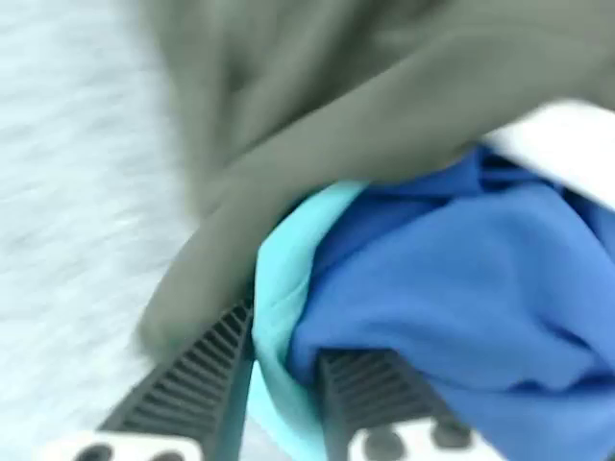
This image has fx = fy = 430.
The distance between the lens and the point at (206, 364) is 3.8 inches.
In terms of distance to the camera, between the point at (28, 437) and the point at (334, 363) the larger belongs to the point at (28, 437).
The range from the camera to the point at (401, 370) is 3.8 inches.
